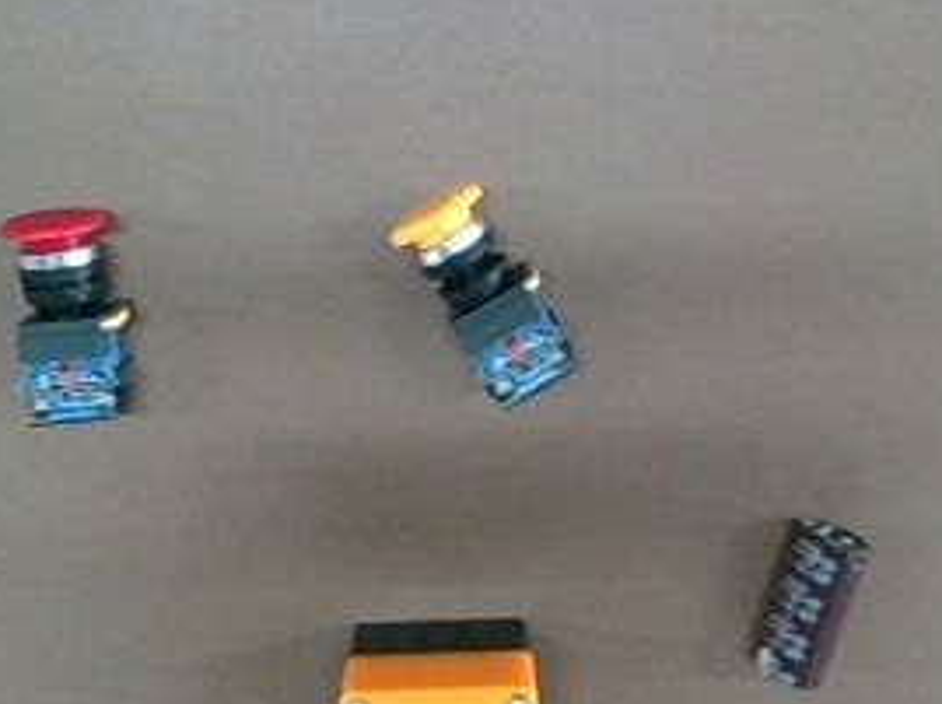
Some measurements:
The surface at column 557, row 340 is 2 centimetres above the table.
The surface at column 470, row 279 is 2 centimetres above the table.
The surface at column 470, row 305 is 2 centimetres above the table.
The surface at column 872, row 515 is 0 centimetres above the table.
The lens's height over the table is 52 centimetres.
